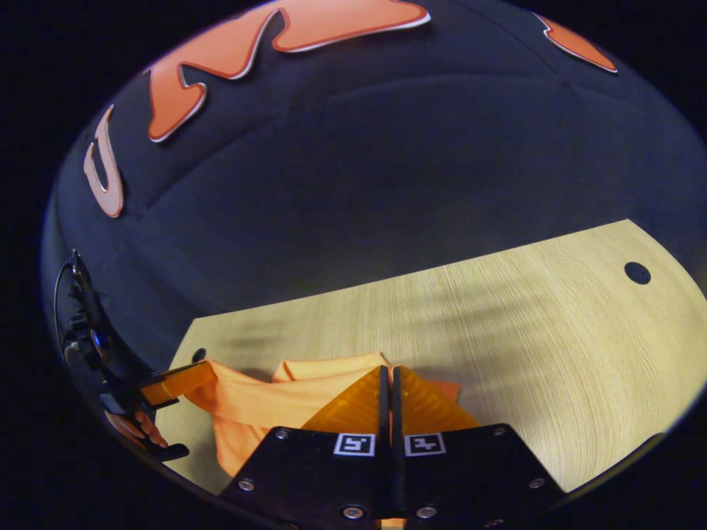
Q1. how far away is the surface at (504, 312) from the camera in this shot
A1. 0.238 m

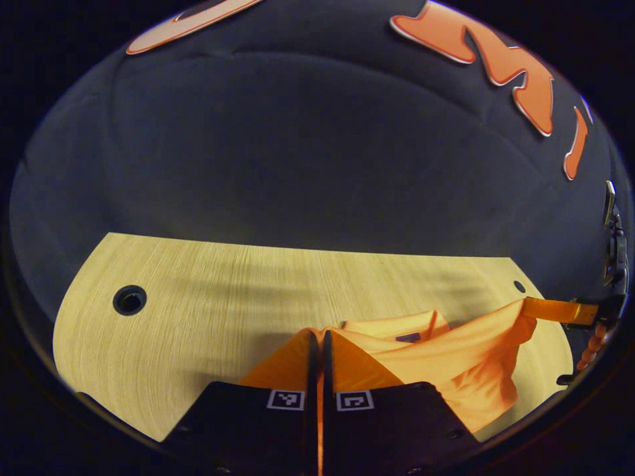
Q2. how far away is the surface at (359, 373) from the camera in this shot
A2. 0.083 m

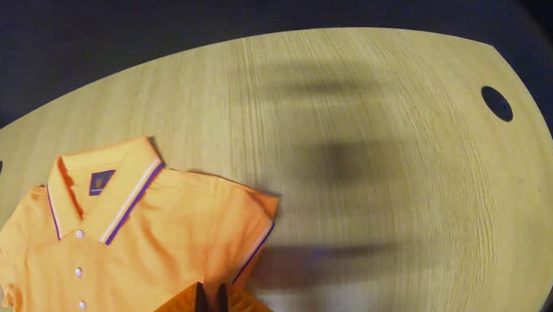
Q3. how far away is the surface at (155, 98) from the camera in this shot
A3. 0.270 m

